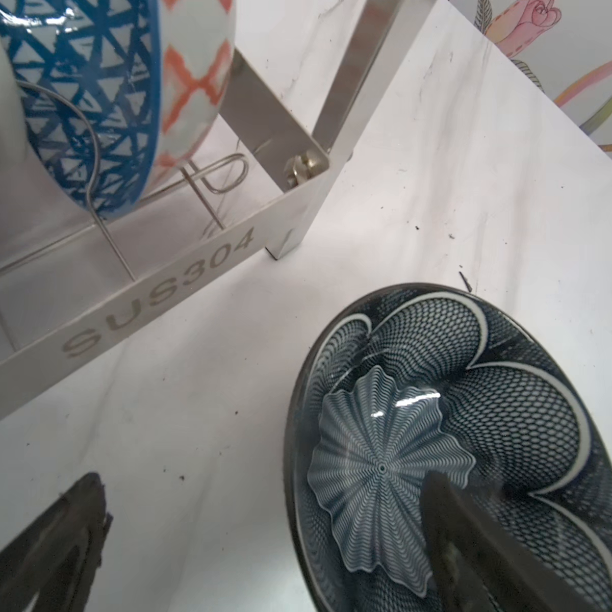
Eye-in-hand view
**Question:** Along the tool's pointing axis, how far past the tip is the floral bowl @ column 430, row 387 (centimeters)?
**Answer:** 5.5 centimeters

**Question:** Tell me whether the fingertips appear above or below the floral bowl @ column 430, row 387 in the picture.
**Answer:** below

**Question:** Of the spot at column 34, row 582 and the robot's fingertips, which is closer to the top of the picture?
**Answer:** the robot's fingertips

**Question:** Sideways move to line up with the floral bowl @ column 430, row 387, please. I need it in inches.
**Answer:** 2.9 inches to the right

